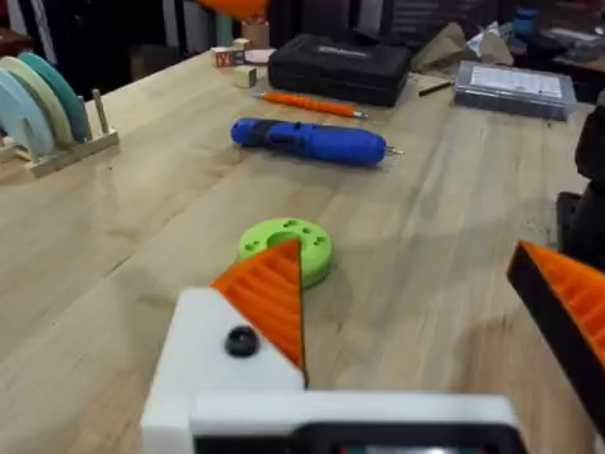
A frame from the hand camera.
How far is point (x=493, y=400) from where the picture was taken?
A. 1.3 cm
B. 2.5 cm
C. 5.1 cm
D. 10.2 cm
D. 10.2 cm
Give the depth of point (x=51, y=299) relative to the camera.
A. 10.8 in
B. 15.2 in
B. 15.2 in
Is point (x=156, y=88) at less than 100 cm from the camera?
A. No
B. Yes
B. Yes
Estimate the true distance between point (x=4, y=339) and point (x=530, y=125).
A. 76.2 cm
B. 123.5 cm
A. 76.2 cm
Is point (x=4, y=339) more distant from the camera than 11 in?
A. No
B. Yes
B. Yes
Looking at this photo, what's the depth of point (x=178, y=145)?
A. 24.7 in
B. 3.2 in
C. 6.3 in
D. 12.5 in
A. 24.7 in
